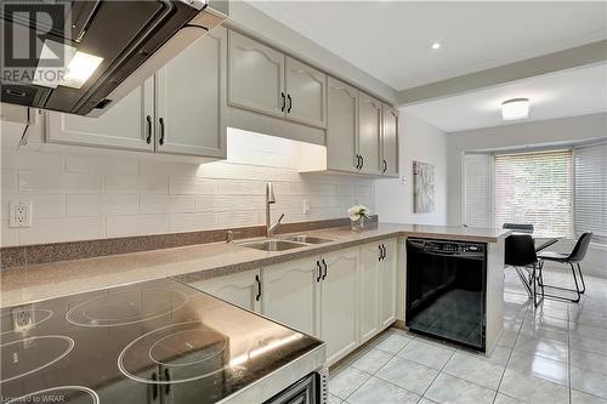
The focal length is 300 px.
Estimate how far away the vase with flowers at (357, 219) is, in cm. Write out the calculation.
Edges: (358, 205), (358, 231)
Physical size ≈ 24.3 cm
Apparent size = 231 - 205 = 26 px
Distance = focal length × physical size / apparent size = 300 × 24.3 / 26 = 280.4 cm
